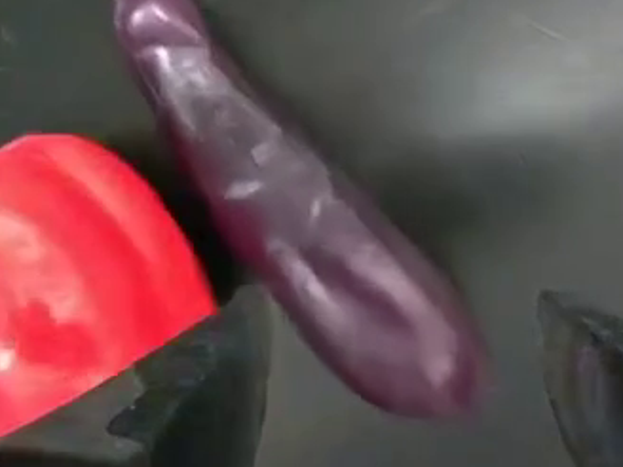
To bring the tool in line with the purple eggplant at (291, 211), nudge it left.
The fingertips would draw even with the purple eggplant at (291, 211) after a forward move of 5.0 centimetres.
